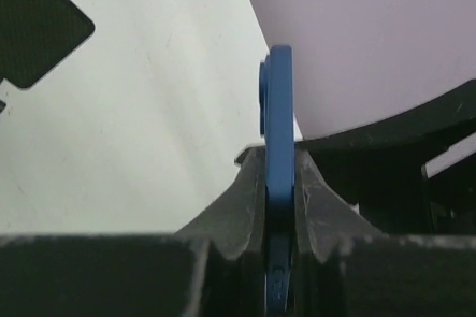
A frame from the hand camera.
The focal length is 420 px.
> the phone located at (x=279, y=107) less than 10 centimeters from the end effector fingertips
Yes
